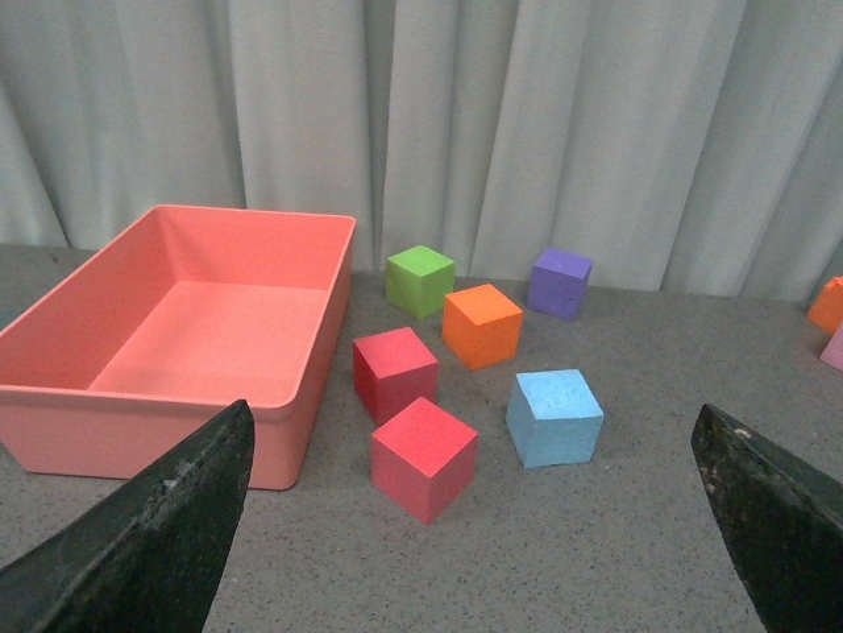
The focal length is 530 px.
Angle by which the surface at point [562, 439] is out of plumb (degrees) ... 1°
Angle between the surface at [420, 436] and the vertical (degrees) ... 88°
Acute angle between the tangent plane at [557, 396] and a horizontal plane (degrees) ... 1°
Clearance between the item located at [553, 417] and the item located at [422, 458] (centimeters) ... 5.0 cm
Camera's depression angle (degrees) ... 33°
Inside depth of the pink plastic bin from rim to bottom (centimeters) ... 9.9 cm
